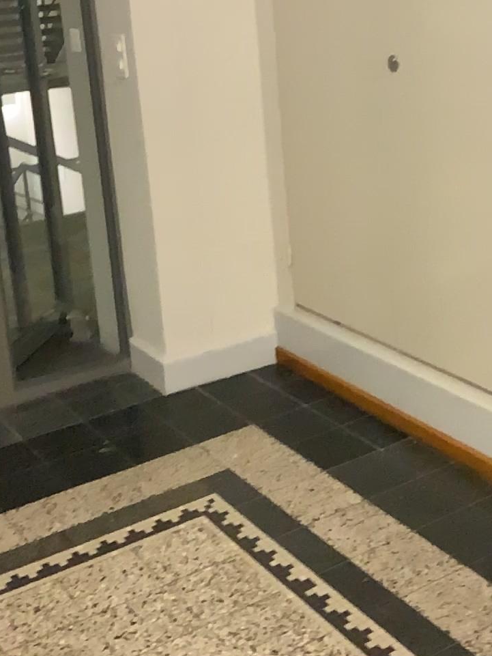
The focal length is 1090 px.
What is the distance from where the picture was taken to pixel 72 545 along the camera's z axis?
2.93 meters

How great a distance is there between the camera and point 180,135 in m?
3.60

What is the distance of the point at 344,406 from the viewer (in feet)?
11.8

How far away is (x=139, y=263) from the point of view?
12.5 feet

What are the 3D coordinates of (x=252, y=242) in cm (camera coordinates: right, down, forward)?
(2, -30, 383)

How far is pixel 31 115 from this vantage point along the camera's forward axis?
422 cm

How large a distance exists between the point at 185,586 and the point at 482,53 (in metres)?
1.50

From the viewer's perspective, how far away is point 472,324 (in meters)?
3.01

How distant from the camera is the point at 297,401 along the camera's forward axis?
144 inches

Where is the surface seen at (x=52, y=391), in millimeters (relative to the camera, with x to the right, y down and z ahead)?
(-668, 214, 3888)

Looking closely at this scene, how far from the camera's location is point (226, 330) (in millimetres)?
3896

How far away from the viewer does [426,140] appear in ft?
9.77

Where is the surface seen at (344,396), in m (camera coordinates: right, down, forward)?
(0.33, 0.23, 3.65)
